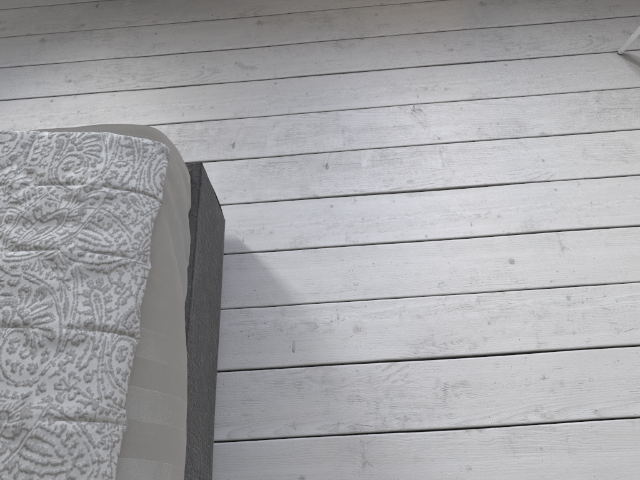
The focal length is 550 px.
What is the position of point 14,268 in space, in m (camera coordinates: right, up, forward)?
(-0.51, -0.05, 0.93)

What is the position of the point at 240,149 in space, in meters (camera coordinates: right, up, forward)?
(-0.26, 0.29, 1.81)

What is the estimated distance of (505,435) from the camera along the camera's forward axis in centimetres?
131

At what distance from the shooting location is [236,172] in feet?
5.77

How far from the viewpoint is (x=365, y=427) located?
1343 mm

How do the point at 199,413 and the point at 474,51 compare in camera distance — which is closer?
the point at 199,413

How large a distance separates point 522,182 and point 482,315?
461 mm

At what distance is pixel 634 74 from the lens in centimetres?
186

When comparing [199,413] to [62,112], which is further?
[62,112]

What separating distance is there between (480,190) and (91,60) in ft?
4.89

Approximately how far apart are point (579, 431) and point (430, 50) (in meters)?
1.33

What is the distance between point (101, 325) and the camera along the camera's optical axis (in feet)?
2.94

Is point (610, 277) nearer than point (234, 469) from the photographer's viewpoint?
No

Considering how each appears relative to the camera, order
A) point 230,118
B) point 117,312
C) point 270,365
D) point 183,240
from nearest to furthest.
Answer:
1. point 117,312
2. point 183,240
3. point 270,365
4. point 230,118

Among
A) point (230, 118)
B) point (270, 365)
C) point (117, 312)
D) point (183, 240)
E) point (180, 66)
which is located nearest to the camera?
point (117, 312)

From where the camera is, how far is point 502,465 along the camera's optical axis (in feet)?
4.20

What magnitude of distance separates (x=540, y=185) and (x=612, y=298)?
1.27ft

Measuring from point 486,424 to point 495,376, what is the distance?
12 centimetres

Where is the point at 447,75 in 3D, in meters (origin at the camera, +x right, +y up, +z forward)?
(0.44, 0.56, 1.91)

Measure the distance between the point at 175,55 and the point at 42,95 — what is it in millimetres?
494

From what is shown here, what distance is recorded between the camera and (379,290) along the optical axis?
1521 mm

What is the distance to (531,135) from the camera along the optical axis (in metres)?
1.76

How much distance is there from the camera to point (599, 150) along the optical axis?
1.71 meters
